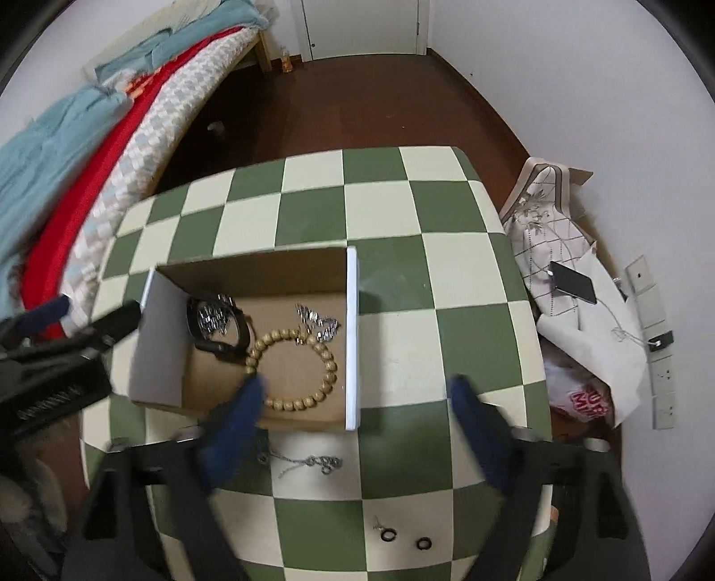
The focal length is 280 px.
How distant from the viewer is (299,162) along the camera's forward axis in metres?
0.32

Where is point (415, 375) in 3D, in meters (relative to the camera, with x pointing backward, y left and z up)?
(-0.216, -0.048, -0.058)

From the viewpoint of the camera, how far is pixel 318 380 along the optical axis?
0.715 ft

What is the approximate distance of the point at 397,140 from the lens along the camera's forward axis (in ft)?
3.13

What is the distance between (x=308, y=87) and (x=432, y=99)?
0.71 meters

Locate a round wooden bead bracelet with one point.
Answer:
(293, 368)

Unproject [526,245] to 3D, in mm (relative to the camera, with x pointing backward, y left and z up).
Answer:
(-526, -385, 132)

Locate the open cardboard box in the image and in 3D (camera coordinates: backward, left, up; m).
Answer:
(250,267), at (-0.203, 0.082, 0.028)

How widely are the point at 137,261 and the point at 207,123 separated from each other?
1419mm

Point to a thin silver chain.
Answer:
(309,462)

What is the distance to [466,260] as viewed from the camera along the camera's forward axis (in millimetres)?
251

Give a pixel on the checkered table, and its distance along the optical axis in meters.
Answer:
[402, 214], 0.274 meters

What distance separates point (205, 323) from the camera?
234 millimetres

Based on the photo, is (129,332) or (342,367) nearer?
(129,332)

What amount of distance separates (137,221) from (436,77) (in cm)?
176.5

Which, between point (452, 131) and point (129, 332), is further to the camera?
point (452, 131)

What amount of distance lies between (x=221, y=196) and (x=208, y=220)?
3.9cm

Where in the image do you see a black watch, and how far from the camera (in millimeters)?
[219, 333], 236 millimeters

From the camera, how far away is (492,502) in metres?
0.17

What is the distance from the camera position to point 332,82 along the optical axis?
1215 mm

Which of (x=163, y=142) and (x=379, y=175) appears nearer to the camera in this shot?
(x=379, y=175)

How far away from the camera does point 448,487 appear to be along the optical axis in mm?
179
